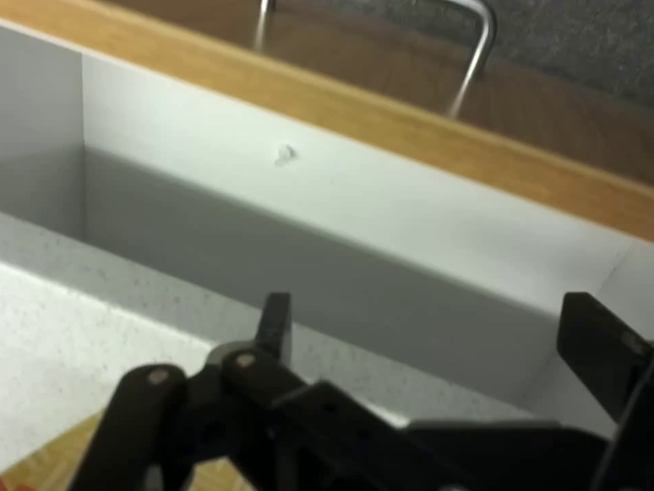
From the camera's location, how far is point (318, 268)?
0.361 meters

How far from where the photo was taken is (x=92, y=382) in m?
0.233

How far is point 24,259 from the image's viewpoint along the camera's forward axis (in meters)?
0.219

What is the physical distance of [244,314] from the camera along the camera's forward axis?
0.741ft

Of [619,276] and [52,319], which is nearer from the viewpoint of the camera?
[52,319]

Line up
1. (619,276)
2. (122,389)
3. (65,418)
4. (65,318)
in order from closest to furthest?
(122,389) < (65,318) < (65,418) < (619,276)

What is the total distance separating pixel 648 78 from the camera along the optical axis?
2.938 feet

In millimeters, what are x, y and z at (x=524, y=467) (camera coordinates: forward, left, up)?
(85, -34, -38)

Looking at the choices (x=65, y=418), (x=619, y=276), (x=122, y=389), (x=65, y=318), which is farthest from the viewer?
(x=619, y=276)

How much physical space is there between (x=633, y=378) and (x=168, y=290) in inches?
7.06

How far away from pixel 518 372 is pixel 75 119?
0.356 metres

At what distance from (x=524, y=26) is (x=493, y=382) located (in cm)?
76.0

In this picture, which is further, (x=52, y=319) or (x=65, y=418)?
(x=65, y=418)

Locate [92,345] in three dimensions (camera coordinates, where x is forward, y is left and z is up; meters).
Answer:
(0.221, 0.103, -0.044)

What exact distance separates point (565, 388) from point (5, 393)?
0.324 m

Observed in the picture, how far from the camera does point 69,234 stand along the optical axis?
0.378m

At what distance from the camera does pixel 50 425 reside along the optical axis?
26.0 cm

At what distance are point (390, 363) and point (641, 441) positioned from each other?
0.144 m

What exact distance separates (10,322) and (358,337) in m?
0.230

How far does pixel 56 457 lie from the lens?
0.186 m

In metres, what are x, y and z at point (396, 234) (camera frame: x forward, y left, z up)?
(0.333, -0.046, 0.007)

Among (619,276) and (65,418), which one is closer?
(65,418)

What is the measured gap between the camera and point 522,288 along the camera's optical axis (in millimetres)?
331
